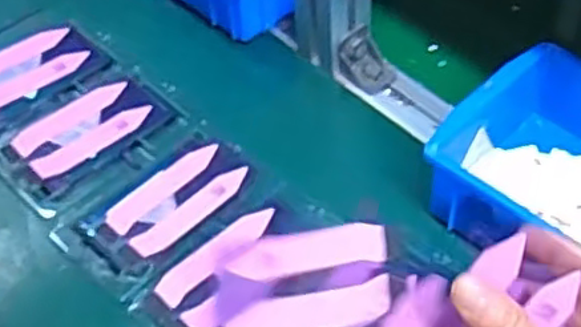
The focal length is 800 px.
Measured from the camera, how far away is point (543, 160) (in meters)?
0.517

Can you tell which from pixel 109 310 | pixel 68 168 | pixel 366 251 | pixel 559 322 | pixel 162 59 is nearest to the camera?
pixel 559 322

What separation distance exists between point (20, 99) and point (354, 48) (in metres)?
0.237

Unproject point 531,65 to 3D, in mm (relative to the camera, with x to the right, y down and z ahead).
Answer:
(159, -65, 517)

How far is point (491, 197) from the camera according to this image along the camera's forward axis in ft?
1.524

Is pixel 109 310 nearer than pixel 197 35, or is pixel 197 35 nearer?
pixel 109 310

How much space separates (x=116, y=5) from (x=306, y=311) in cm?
35.8

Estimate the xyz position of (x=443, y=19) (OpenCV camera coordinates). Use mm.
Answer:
(174, -164, 896)

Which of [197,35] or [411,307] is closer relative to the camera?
[411,307]

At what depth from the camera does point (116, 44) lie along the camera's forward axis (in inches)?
24.35

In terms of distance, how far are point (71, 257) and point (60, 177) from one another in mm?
63

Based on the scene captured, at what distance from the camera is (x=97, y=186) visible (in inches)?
21.13

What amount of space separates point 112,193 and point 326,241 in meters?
0.187

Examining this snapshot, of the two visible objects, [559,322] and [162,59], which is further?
[162,59]

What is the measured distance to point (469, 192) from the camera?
47.0 cm

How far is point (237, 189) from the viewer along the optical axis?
20.62 inches

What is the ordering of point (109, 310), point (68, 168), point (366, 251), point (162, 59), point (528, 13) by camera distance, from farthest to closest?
point (528, 13) → point (162, 59) → point (68, 168) → point (109, 310) → point (366, 251)

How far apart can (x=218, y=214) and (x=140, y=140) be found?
8.8 centimetres

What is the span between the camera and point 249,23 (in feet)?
2.004

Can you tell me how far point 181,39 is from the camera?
62.3cm

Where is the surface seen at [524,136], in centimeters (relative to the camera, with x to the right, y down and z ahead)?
(16.1, -1.9, 54.0)

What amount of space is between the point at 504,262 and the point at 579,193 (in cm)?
17.3

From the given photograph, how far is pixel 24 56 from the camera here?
0.609 metres
